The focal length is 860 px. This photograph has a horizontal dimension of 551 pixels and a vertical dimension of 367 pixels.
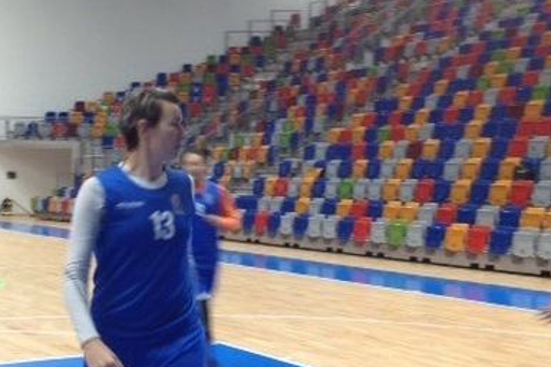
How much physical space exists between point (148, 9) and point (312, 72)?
7.49 m

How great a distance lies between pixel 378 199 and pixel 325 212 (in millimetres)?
1218

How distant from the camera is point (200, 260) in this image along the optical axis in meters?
5.63

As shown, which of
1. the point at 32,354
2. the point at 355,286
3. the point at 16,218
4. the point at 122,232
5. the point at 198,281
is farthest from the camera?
the point at 16,218

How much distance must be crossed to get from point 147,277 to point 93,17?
83.3ft

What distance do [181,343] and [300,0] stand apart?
2570 cm

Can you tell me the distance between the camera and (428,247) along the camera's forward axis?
1406 centimetres

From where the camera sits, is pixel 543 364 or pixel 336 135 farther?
pixel 336 135

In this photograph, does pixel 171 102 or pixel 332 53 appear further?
pixel 332 53

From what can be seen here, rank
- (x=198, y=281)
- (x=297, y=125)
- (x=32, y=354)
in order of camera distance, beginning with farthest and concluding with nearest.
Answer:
(x=297, y=125) > (x=32, y=354) > (x=198, y=281)

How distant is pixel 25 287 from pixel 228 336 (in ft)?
13.3

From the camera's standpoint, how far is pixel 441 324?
8685 mm

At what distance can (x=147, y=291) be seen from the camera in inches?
105

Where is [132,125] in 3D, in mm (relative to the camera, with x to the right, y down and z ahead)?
(-446, -181, 2674)

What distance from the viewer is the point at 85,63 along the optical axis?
26.8 m

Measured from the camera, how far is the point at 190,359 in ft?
8.97

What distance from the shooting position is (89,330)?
253 cm

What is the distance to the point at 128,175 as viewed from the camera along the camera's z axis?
2.67 meters

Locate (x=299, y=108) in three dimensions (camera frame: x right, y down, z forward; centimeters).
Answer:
(56, -179, 2044)

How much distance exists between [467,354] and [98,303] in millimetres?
5138

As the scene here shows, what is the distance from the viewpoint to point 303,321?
8.75 metres

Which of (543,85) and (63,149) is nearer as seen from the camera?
(543,85)

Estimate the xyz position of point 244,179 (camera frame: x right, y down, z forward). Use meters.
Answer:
(-0.69, -0.08, 19.20)
